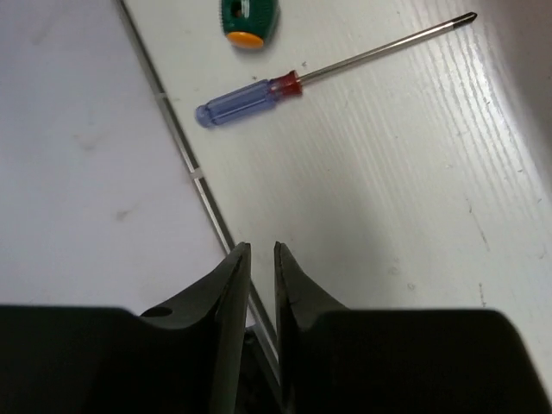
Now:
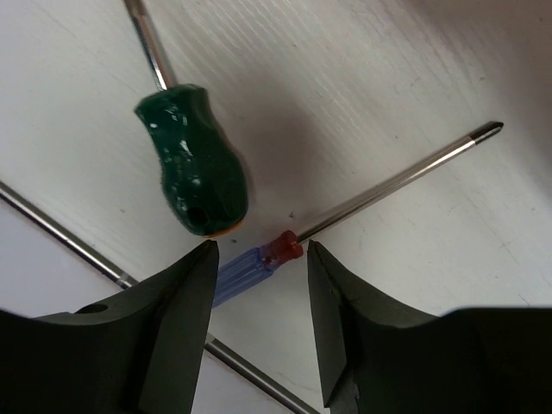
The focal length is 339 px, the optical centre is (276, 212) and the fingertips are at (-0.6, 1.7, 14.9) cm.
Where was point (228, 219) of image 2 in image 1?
[258, 18]
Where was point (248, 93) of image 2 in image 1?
out of view
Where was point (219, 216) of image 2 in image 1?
[253, 13]
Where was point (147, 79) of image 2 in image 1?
out of view
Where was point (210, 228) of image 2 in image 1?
[243, 21]
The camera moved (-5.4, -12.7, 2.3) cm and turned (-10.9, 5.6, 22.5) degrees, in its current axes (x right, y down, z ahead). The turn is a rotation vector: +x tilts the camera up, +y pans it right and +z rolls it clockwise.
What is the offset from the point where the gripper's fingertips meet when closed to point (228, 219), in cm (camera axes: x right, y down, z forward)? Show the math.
Same point in image 1: (258, 18)
Lens distortion: small
Corrected for the turn = (258, 18) rotated by (10.9, -5.6, -22.5) degrees = (121, -50)
Disparity in y = -50 - 219 = -269 px
Pixels from centre = -50 - 212 = -262 px
Depth = (focal length · move down - pixels from centre · move ahead) / disparity = (339 · (-12.7) - (-262) · 2.3) / (-269) = (-4305.3 - (-602.6)) / (-269) = -3702.7 / (-269) = 13.8 cm
Right of the camera = (x - centre x) · depth / focal length = (228 - 276) · 13.8 / 339 = -2.0 cm
Down from the camera = (y - centre y) · depth / focal length = (219 - 212) · 13.8 / 339 = 0.3 cm
From the fingertips = (right, down, depth) - fingertips = (-2.0, 0.3, 13.8) - (-0.6, 1.7, 14.9) = (-1.4, -1.4, -1.1) cm
Is that point where the fingertips would close? maybe
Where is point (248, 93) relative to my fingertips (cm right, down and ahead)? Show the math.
Same point in image 1: out of view, so can't triangulate
Depth by eye ≈ 13.9 cm
Right of the camera = (x - centre x) · depth / focal length = (248 - 276) · 13.9 / 339 = -1.1 cm
Down from the camera = (y - centre y) · depth / focal length = (93 - 212) · 13.9 / 339 = -4.9 cm
From the fingertips = (right, down, depth) - fingertips = (-1.1, -4.9, 13.9) - (-0.6, 1.7, 14.9) = (-0.5, -6.6, -1.0) cm
Is that point where the fingertips would close? no
